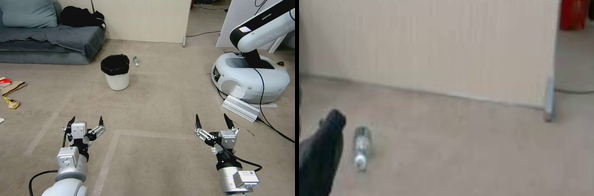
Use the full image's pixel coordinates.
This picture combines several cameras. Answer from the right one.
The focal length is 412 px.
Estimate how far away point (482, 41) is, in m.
1.765
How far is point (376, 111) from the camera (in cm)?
159.5
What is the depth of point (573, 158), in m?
1.405
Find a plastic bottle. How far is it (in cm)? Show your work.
Position in the image: (361, 146)
Opposite edges: (362, 126), (362, 171)
Size in the image = 171 - 126 = 45 px
True size ≈ 12.9 cm
Distance from the camera = focal length · true size / size in the image = 412 · 12.9 / 45 = 118.1 cm
